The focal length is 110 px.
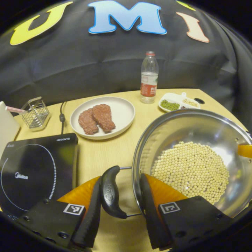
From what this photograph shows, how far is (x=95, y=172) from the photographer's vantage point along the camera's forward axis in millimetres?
227

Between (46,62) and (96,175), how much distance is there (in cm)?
52.1

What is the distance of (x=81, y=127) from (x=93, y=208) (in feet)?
0.975

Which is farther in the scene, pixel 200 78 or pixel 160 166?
pixel 200 78

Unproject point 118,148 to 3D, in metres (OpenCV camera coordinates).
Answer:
(-0.020, 0.065, 0.278)

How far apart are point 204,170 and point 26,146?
45.2 cm

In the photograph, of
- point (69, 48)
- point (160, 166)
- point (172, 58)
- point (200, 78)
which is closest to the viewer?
point (160, 166)

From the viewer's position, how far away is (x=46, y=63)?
310 millimetres

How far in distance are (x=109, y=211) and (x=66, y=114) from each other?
42.2 cm

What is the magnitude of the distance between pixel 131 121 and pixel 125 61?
0.315 meters

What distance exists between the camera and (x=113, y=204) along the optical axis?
0.297ft

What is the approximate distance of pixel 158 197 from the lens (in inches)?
3.29

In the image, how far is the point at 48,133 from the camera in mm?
326

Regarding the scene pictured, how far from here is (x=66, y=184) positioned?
151 millimetres

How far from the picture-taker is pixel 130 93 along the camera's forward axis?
0.506m

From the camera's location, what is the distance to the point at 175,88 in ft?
1.762

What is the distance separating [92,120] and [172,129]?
0.237 m

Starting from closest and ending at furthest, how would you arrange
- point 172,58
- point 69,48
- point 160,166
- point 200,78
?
point 160,166 < point 69,48 < point 172,58 < point 200,78

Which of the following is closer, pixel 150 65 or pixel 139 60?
pixel 150 65

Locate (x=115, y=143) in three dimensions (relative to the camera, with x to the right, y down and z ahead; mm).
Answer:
(-29, 52, 291)

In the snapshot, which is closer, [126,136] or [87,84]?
[126,136]

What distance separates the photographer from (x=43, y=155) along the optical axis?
0.196 meters

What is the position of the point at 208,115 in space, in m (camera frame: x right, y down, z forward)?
(0.194, -0.028, 0.207)
